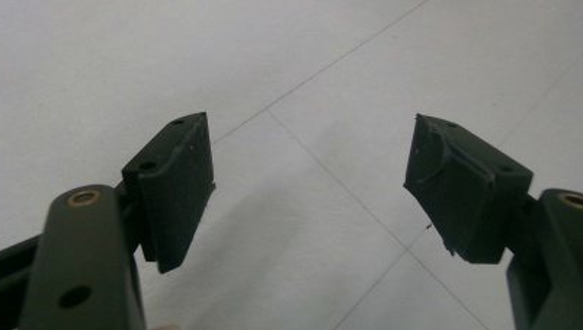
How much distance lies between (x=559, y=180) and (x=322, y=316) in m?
0.135

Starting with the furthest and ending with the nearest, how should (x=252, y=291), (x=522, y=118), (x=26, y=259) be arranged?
(x=522, y=118), (x=252, y=291), (x=26, y=259)

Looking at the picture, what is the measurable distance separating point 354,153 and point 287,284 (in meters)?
0.068

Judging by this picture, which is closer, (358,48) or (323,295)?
(323,295)

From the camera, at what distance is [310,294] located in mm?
123

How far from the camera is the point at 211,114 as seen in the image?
154mm

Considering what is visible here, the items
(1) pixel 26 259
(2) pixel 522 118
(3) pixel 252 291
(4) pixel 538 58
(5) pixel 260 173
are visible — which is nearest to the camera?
(1) pixel 26 259

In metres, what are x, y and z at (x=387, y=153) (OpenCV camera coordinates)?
(0.047, -0.006, 0.154)

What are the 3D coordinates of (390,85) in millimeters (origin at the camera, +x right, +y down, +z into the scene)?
(54, -44, 173)

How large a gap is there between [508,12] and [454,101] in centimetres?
9.5

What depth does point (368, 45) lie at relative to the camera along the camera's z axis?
185 millimetres

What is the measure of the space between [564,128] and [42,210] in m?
0.256

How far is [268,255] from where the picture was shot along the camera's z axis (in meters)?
0.128

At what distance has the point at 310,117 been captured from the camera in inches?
6.26

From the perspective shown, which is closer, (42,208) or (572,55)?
(42,208)

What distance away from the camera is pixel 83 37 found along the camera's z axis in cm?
16.8

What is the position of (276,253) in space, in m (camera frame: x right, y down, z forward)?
(-0.006, 0.036, 0.128)

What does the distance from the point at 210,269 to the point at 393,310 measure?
7.3 cm

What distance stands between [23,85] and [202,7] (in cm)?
10.1

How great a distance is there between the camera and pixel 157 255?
0.084m

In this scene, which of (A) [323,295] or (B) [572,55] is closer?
(A) [323,295]

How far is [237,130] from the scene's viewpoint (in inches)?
5.98

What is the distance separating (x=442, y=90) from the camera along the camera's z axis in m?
0.175
